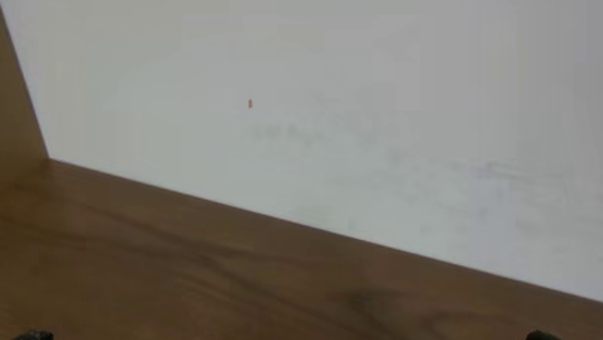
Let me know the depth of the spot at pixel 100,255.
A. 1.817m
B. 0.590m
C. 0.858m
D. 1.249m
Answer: B
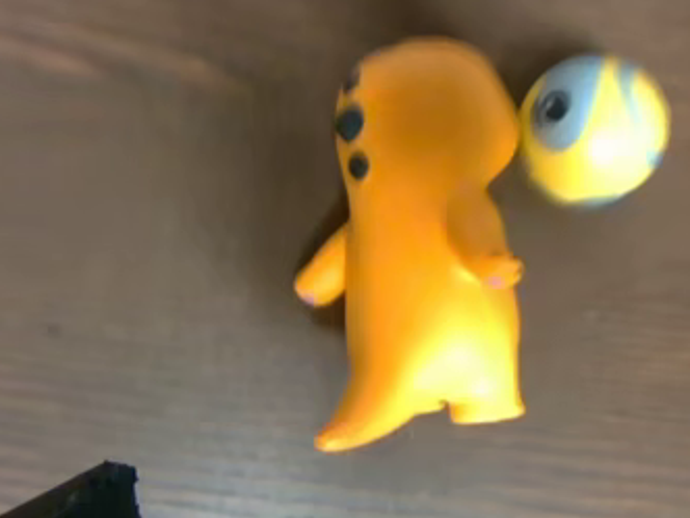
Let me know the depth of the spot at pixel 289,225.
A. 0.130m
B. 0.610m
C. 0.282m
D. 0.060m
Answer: C
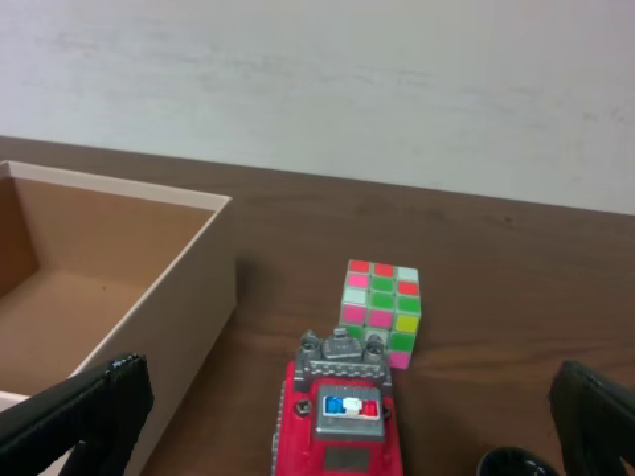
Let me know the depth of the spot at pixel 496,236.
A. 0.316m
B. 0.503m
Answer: B
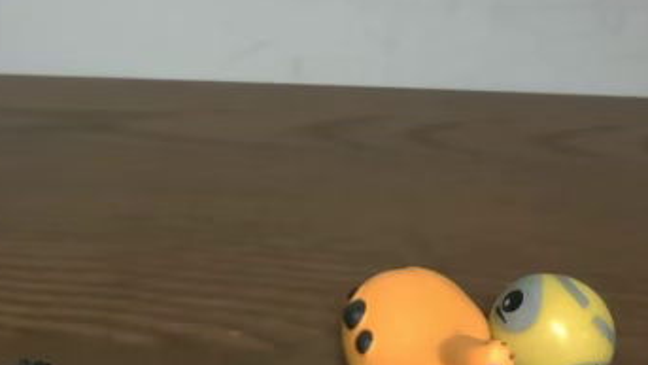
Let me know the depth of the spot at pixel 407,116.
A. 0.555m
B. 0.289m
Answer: A
